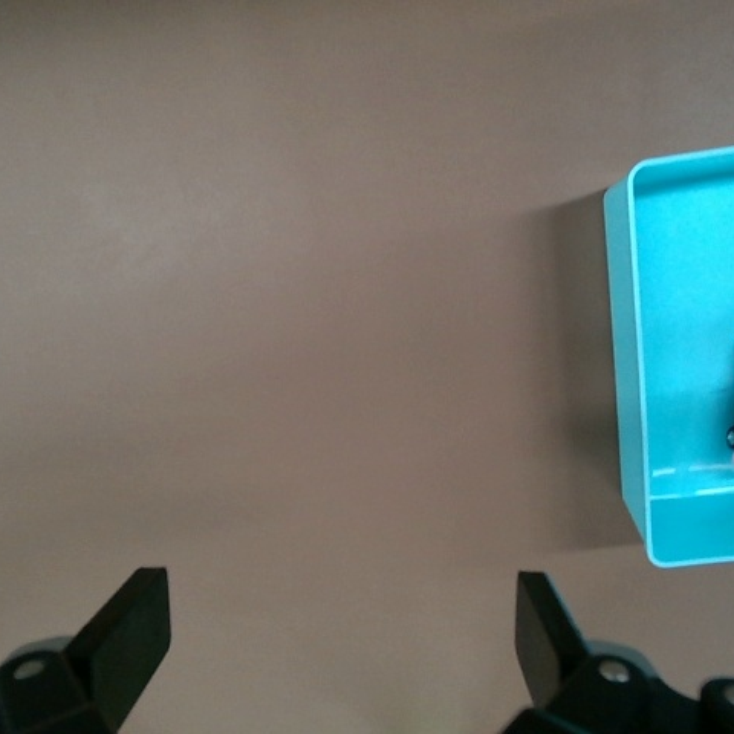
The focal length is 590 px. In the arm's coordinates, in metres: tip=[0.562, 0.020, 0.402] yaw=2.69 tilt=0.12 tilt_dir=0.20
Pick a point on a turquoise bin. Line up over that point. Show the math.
Turquoise bin: pixel (626, 352)
Where the gripper would land: (412, 352)
Gap right in the picture: about 0.179 m
Gap up in the picture: about 0.011 m
Picture right, in the arm's axes = (cos(yaw), sin(yaw)) = (cos(2.69), sin(2.69)) = (-0.900, 0.436)
Picture up, in the arm's axes = (-sin(yaw), cos(yaw)) = (-0.436, -0.900)
Move = gap right * picture right + gap up * picture up = 0.179 * (-0.900, 0.436) + 0.011 * (-0.436, -0.900) = (-0.166, 0.068) m
Target = tip + move = (0.562, 0.020) + (-0.166, 0.068) = (0.396, 0.088) m
Distance to move = sqrt((-0.166)^2 + 0.068^2) = 0.179 m
Lined up to begin with (within 0.02 m)? 0.179 >= 0.02, so no
